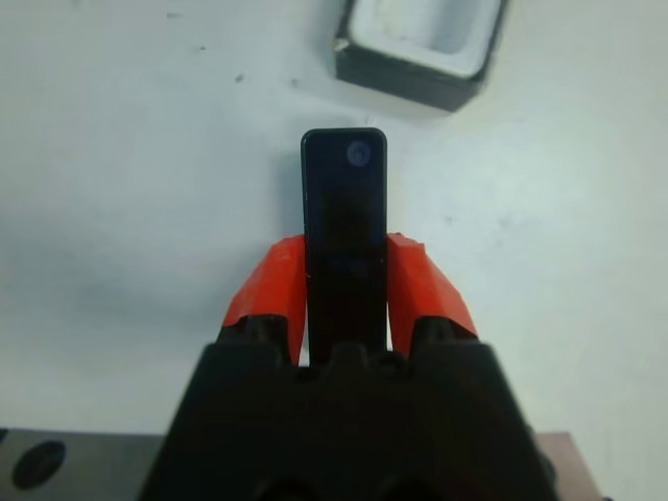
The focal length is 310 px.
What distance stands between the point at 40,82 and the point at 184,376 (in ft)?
0.39

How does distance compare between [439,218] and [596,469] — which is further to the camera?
[596,469]

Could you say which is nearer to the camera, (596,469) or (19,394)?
(19,394)

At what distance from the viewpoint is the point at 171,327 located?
12.1cm

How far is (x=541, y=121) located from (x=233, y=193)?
0.394ft

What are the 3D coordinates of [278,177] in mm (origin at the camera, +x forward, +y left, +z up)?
(116, 25, 34)

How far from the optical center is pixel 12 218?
11.2 cm

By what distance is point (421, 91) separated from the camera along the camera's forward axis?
0.11 m

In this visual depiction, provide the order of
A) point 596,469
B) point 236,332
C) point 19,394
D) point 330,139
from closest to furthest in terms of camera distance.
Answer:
point 236,332 → point 330,139 → point 19,394 → point 596,469

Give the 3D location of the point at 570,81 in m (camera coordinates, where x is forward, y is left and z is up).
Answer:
(0.117, -0.086, 0.072)

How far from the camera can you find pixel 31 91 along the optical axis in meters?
0.11

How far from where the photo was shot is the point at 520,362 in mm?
134

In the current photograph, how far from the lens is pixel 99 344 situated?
4.75 inches

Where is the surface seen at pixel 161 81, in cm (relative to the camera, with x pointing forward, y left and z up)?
(10.8, 6.4, 6.6)

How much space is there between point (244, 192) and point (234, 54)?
0.05 meters

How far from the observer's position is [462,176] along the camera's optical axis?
0.394 ft

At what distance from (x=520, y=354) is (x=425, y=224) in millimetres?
70

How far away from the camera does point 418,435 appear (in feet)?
0.15

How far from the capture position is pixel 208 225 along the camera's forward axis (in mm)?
117

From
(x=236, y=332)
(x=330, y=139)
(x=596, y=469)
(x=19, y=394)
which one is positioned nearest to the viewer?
(x=236, y=332)

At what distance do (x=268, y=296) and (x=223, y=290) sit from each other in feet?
0.16

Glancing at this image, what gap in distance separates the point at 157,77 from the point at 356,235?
0.09 meters

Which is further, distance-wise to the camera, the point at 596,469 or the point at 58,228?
the point at 596,469
